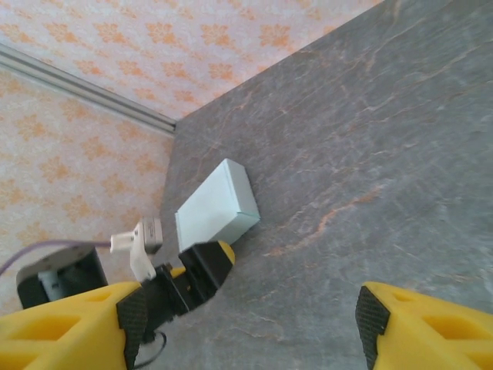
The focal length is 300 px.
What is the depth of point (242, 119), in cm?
53.9
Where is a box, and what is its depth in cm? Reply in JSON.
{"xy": [216, 204], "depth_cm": 45.6}
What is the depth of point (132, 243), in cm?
38.5
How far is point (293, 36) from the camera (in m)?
0.459
